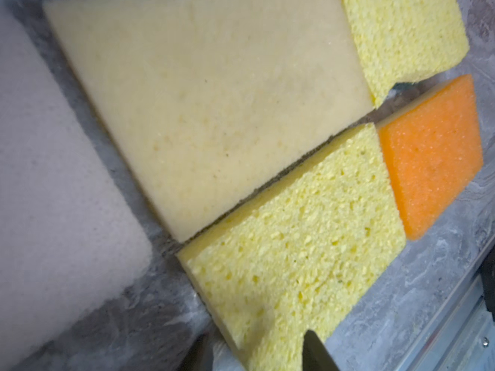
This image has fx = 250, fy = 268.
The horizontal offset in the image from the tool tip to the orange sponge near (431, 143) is 11.1 cm to the right.
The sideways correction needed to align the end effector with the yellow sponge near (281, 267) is 1.0 cm to the right.
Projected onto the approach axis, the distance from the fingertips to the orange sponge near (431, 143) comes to 9.5 cm.
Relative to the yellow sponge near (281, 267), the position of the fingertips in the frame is lower.
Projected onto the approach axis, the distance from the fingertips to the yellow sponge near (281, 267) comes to 2.1 cm.
